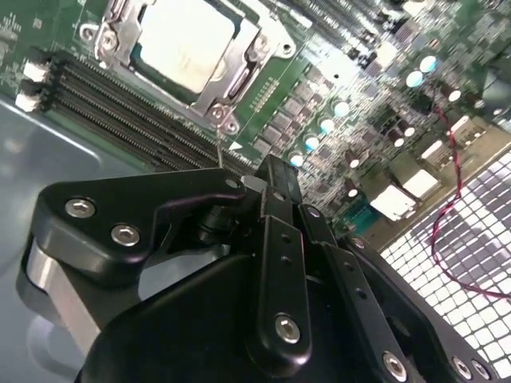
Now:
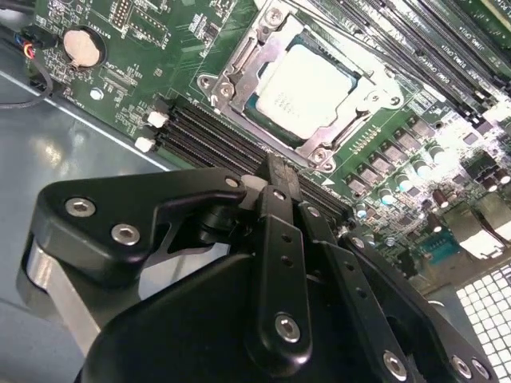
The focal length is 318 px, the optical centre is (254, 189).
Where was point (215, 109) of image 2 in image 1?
[101, 64]
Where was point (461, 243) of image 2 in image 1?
[372, 202]
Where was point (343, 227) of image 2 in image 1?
hidden
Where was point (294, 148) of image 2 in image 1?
[189, 106]
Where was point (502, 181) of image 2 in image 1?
[406, 133]
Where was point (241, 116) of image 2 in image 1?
[130, 71]
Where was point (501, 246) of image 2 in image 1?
[413, 203]
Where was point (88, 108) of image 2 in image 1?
out of view
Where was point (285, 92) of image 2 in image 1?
[168, 40]
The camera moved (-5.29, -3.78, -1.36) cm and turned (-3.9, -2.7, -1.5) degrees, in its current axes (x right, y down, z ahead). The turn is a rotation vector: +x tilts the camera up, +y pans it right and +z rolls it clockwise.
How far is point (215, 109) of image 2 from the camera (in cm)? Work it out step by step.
In image 1: (101, 64)
Lens distortion: small
Corrected for the turn = (101, 64) rotated by (3.9, 2.7, 1.5) degrees = (118, 37)
Shift in x = 118 - 215 = -97 px
Pixels from centre = 118 - 254 = -136 px
Depth = (focal length * move right - pixels from centre * move ahead) / shift = (318 * (-5.29) - (-136) * (-1.36)) / (-97) = (-1682.22 - 184.96) / (-97) = -1867.18 / (-97) = 19.2 cm
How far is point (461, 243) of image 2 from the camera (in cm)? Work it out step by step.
In image 1: (372, 202)
Lens distortion: small
Corrected for the turn = (372, 202) rotated by (3.9, 2.7, 1.5) degrees = (389, 184)
Shift in x = 389 - 461 = -72 px
Pixels from centre = 389 - 254 = 135 px
Depth = (focal length * move right - pixels from centre * move ahead) / shift = (318 * (-5.29) - 135 * (-1.36)) / (-72) = (-1682.22 - (-183.6)) / (-72) = -1498.62 / (-72) = 20.8 cm
